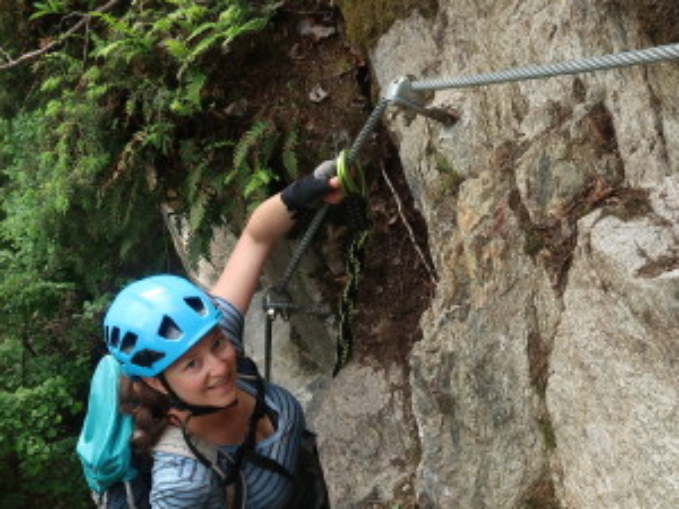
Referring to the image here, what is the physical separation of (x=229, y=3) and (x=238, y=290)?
2.23 m

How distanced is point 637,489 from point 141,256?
7.47 meters

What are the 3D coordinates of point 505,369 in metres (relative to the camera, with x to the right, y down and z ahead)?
(0.74, 0.52, 4.16)

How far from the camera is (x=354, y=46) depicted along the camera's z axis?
19.5 feet

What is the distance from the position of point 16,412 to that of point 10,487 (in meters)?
2.22

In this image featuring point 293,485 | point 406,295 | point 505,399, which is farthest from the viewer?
point 406,295

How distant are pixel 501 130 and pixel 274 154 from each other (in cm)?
198

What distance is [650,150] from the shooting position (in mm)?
3772

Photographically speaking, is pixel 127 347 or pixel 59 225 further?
pixel 59 225

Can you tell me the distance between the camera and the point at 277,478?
493cm

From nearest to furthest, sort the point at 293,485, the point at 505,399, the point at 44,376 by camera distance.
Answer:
1. the point at 505,399
2. the point at 293,485
3. the point at 44,376

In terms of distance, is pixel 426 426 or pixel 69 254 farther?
pixel 69 254

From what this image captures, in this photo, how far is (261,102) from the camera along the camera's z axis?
632 centimetres

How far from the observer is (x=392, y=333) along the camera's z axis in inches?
251

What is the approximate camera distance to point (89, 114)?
21.9 ft

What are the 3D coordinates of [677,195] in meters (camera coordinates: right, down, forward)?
(1.27, -0.21, 3.63)

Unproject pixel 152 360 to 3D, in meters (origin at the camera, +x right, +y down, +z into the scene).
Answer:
(-0.88, 0.50, 4.23)

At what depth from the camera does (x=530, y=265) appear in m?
4.16

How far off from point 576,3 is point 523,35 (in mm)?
371

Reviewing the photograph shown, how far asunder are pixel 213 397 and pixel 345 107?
8.38 ft

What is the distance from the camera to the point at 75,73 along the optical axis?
6.88m

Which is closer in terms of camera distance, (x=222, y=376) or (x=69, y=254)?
(x=222, y=376)

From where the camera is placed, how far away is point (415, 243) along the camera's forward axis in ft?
20.3
